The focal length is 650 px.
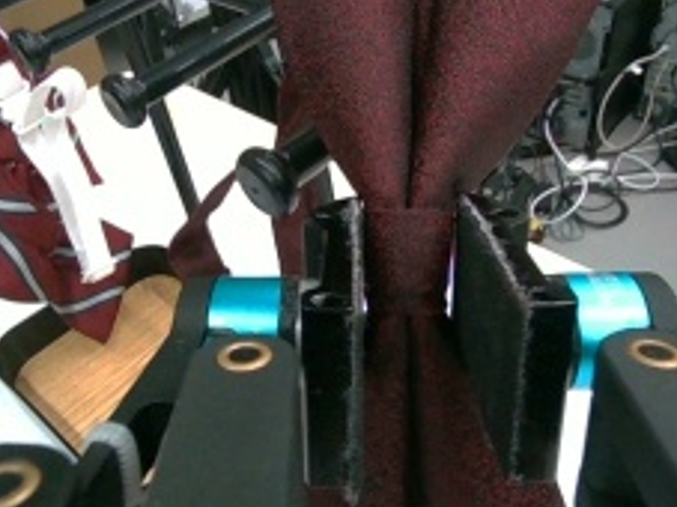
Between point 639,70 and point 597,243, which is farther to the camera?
point 639,70

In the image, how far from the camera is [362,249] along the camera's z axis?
8.6 centimetres

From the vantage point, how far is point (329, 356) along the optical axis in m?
0.07

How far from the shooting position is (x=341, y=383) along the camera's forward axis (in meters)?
0.08

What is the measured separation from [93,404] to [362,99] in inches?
10.09

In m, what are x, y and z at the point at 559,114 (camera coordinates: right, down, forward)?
(0.503, -0.316, 1.459)

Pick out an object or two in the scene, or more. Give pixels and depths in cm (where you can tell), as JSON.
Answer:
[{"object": "dark red bow tie", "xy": [433, 37]}, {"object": "white clip", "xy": [61, 153], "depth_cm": 25.2}]

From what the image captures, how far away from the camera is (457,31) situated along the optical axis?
8.1 centimetres

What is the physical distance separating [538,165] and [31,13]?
1.39 m

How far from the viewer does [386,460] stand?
0.09m

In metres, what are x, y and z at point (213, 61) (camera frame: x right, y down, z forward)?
(-0.030, -0.047, 0.156)

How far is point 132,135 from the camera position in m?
0.49

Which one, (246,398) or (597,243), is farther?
(597,243)

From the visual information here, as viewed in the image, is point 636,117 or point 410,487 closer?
point 410,487

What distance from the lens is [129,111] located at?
145 mm

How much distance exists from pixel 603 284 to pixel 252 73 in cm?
134.7

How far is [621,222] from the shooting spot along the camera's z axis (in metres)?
1.32
